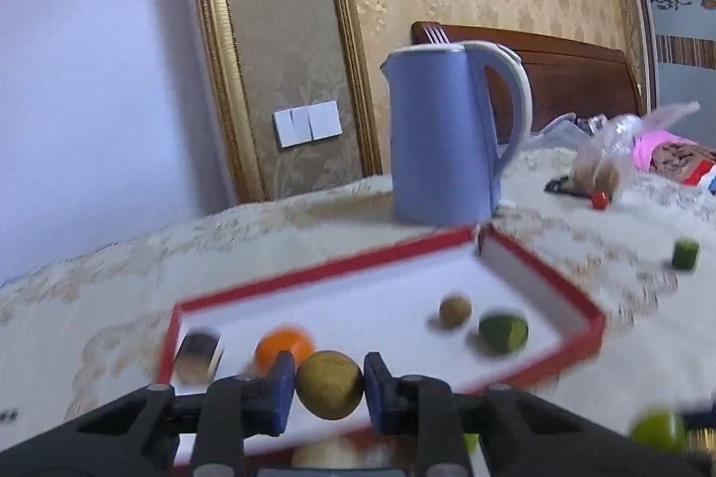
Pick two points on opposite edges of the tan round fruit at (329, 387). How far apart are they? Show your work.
Real span ~ 2.4 cm
Edge pixels: (329, 350), (329, 419)
Span in pixels = 419 - 350 = 69 px
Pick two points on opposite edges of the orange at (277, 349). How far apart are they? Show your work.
Real span ~ 4.2 cm
Edge pixels: (254, 355), (312, 341)
Span in pixels = sqrt((312 - 254)**2 + (355 - 341)**2) = 60 px
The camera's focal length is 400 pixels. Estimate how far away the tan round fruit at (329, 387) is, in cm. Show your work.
Distance from the camera = focal length * real span / span in pixels = 400 * 2.4 / 69 = 13.9 cm
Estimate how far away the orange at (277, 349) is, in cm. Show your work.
Distance from the camera = focal length * real span / span in pixels = 400 * 4.2 / 60 = 28.0 cm
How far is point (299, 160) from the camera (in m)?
0.969
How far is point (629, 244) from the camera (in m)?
0.373
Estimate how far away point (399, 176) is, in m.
0.513
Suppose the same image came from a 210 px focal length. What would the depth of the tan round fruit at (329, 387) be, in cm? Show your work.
Distance from the camera = focal length * real span / span in pixels = 210 * 2.4 / 69 = 7.3 cm
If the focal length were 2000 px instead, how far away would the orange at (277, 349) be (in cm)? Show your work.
Distance from the camera = focal length * real span / span in pixels = 2000 * 4.2 / 60 = 140.0 cm
